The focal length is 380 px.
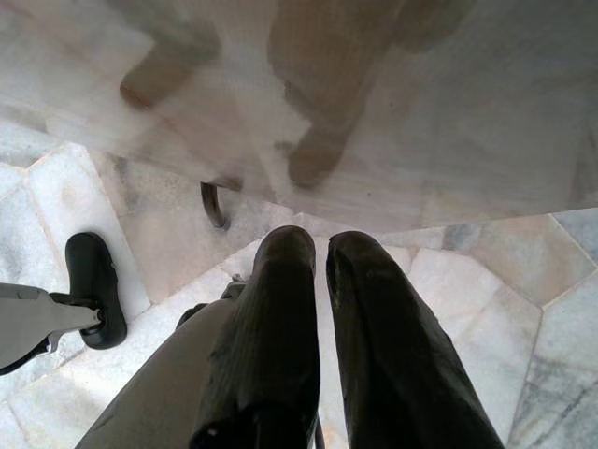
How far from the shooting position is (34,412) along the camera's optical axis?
2.127 feet

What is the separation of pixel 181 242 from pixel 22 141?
0.312 metres

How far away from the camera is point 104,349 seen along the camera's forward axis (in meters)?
0.615

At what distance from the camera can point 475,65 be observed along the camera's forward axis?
7.1cm

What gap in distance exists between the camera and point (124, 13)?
8.8 centimetres

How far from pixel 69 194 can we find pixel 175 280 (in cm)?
22.7

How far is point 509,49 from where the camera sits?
0.210ft

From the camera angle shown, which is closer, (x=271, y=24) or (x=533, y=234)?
(x=271, y=24)

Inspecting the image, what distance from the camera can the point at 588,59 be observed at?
62 mm

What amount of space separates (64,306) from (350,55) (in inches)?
22.72

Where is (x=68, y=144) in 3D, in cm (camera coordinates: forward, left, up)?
(62.3, 38.0, 12.2)

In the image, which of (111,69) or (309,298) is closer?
(309,298)

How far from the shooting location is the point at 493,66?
0.232 feet

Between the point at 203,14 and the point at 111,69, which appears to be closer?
the point at 203,14

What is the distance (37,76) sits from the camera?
15.6cm

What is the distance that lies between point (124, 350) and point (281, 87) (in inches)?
26.12

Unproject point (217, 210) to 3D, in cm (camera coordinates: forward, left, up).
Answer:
(57.8, 12.4, 1.1)

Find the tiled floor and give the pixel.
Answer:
(486, 282)
